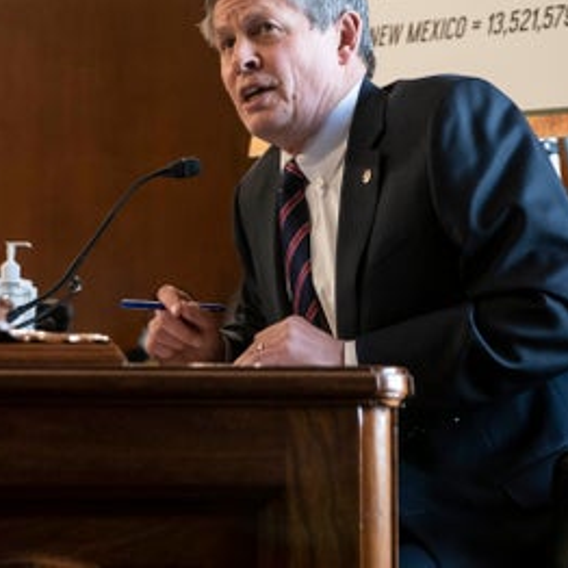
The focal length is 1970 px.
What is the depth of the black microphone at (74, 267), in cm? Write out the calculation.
Opposite edges: (8, 329), (189, 156)
Actual size across the line of sight ≈ 34.6 cm
Size in pixels = √((189 − 8)² + (329 − 156)²) = 250 px
Depth = focal length × actual size / size in pixels = 1970 × 34.6 / 250 = 272.6 cm
